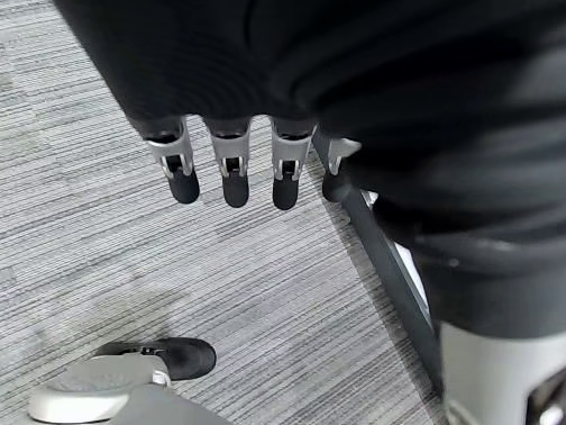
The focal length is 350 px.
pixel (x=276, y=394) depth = 0.604 m
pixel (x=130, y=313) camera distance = 0.563 m
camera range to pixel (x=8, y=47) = 0.620 m
